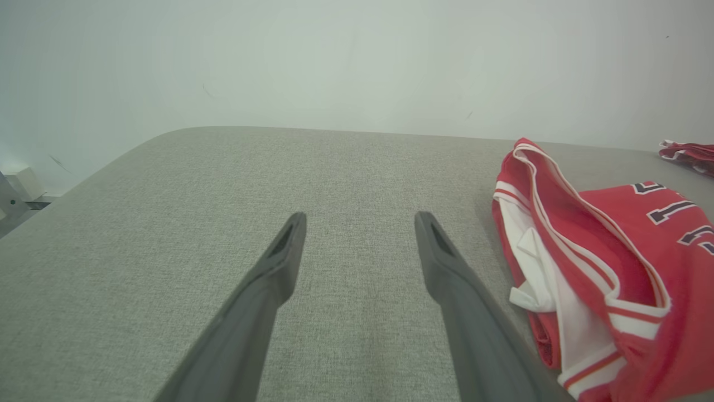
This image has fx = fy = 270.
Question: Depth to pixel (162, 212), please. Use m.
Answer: 0.260 meters

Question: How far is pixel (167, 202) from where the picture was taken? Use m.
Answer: 0.273 meters

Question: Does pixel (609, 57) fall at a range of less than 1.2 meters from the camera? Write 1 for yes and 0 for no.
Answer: 1

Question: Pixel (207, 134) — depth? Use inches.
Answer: 17.2 inches

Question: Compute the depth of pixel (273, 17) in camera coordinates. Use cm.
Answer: 51.9 centimeters

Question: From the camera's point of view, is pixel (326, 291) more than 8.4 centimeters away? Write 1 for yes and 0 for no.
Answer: 1

